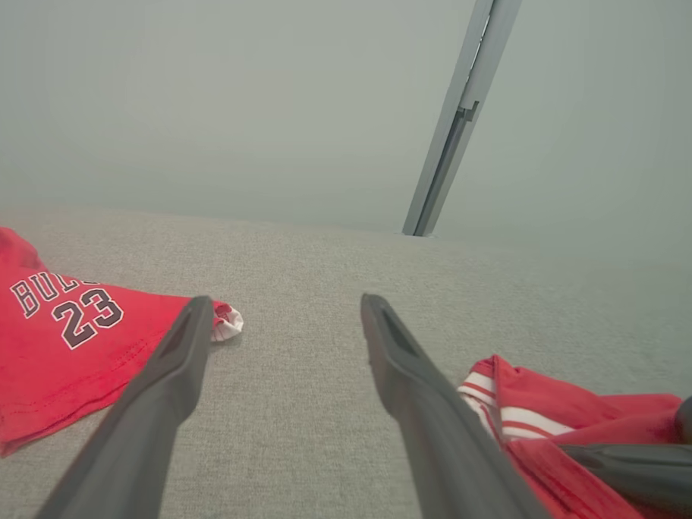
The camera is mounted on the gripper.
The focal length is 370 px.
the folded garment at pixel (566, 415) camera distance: 220 mm.
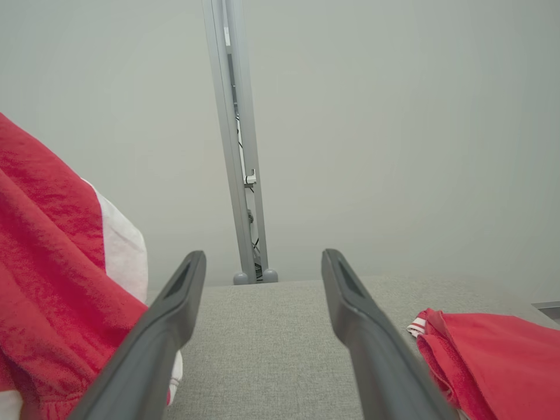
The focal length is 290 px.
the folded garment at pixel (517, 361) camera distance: 234 mm.
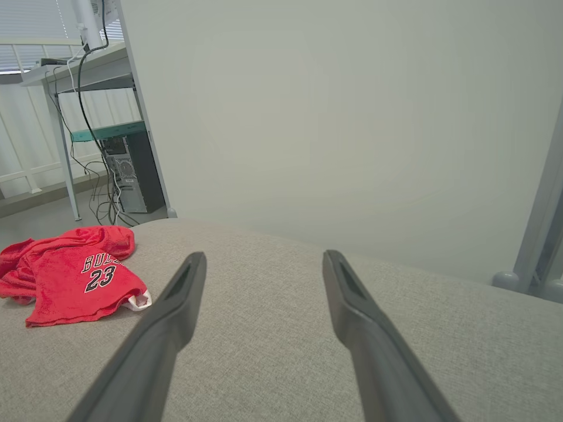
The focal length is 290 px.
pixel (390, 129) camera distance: 559 mm.
